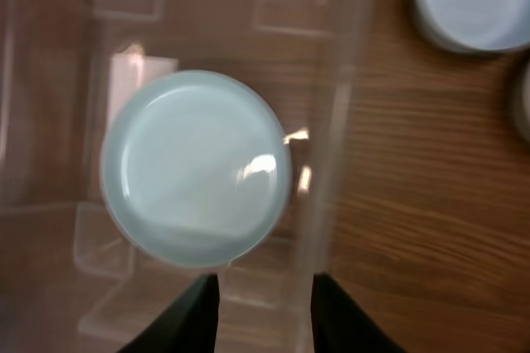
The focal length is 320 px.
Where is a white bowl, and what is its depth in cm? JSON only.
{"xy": [470, 25], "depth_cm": 28.9}
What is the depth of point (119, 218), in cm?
31.0
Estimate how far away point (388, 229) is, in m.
0.31
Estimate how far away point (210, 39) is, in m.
0.32
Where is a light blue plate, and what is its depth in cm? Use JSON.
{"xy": [195, 160], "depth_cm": 31.8}
